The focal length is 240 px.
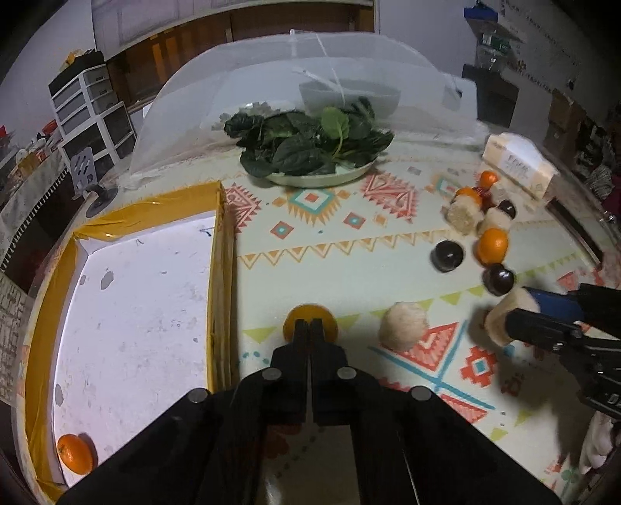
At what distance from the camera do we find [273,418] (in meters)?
0.066

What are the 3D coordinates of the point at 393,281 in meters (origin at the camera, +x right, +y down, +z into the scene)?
(0.067, 0.015, 0.181)

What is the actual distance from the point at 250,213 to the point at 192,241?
67 mm

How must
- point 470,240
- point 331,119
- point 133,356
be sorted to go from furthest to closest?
1. point 331,119
2. point 470,240
3. point 133,356

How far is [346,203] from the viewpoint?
24.2cm

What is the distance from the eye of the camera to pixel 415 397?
6.4 cm

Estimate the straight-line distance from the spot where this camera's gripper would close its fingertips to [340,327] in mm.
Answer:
38

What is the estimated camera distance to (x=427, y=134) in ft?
1.114

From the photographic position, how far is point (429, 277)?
0.181 metres

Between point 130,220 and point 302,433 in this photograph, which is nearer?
point 302,433

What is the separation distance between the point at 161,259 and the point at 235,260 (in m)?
0.081

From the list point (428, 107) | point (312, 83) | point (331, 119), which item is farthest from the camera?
point (312, 83)

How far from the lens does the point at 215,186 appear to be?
20.7 centimetres

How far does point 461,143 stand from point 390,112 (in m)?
0.148

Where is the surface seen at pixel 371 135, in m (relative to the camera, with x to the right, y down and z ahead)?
(0.074, -0.151, 0.245)

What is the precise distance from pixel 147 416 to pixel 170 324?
0.077 metres

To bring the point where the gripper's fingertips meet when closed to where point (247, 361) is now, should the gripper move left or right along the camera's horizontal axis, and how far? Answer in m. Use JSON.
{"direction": "left", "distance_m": 0.041}

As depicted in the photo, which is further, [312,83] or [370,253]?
[312,83]

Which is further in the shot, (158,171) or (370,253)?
(158,171)

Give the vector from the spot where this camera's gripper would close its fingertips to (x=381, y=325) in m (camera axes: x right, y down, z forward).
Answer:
(0.050, 0.008, 0.024)

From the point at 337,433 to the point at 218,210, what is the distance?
180mm

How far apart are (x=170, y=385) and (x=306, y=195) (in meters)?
0.223

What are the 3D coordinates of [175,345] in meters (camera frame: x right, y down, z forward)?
(-0.100, 0.061, 0.150)

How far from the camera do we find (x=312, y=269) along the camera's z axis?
192 mm

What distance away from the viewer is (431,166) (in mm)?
295

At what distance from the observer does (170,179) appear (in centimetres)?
30.7

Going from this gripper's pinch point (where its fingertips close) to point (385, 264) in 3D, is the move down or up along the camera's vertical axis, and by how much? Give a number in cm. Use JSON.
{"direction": "up", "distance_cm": 3.4}
